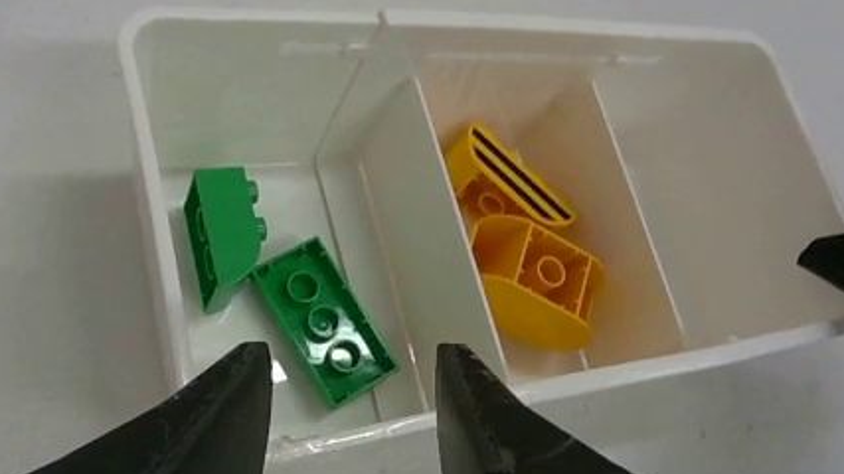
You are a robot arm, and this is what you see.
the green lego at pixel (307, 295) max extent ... 2.5 in
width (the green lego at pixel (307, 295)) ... 1.2 in
